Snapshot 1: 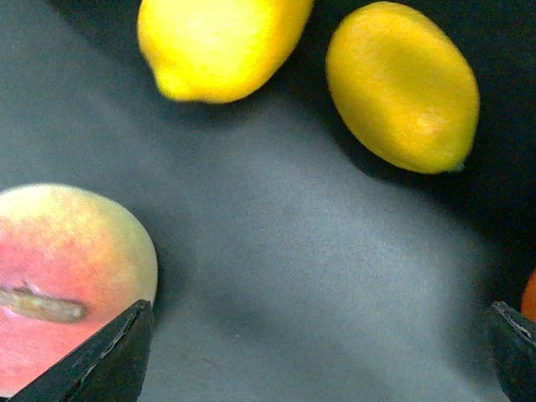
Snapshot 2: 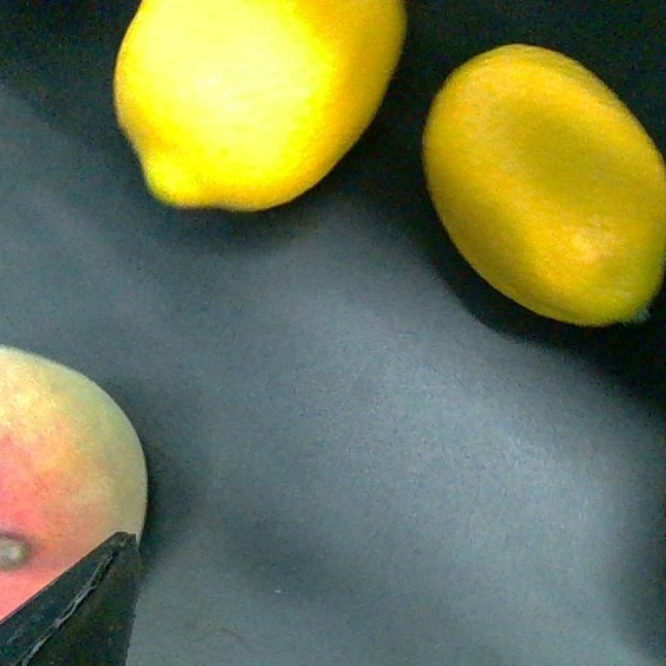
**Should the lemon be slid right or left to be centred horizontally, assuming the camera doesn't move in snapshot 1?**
Left

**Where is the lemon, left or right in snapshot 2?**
Right

